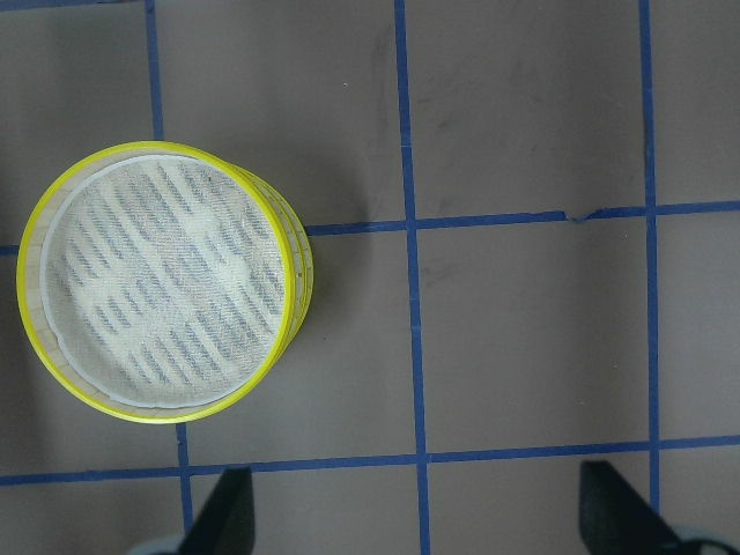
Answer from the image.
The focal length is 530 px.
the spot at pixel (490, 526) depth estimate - 21.8 inches
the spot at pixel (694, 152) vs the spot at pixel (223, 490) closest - the spot at pixel (223, 490)
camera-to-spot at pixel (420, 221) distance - 20.9 inches
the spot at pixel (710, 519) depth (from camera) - 21.7 inches
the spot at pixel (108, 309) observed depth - 17.7 inches
